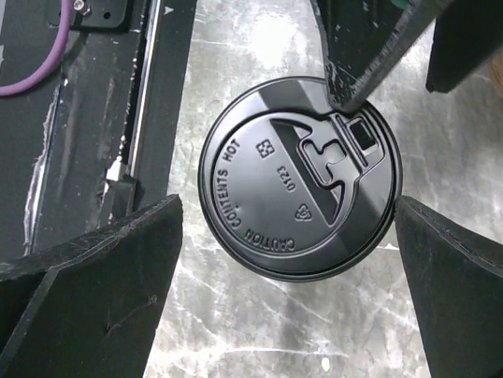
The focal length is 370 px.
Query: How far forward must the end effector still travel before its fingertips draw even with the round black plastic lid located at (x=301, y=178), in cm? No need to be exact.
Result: 1 cm
